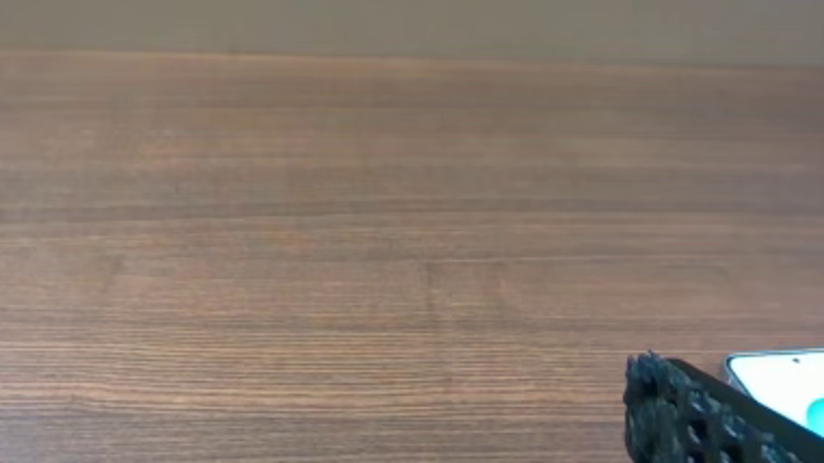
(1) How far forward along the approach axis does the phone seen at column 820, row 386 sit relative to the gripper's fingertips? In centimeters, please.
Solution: 16.1 centimeters.
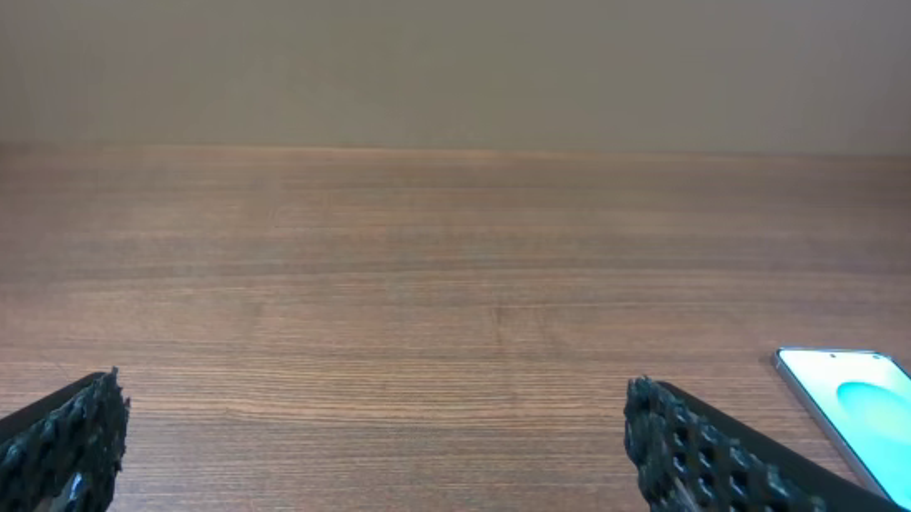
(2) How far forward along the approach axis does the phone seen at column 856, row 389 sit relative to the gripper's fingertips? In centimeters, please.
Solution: 16.7 centimeters.
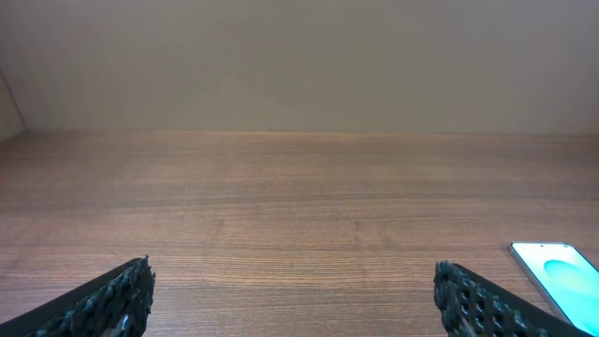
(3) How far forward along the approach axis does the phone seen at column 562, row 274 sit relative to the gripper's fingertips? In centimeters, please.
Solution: 15.9 centimeters.
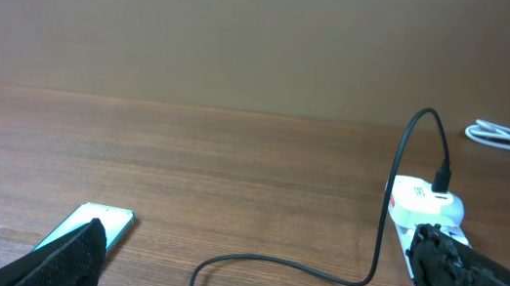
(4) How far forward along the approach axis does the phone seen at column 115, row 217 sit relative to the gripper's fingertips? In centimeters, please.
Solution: 19.9 centimeters.
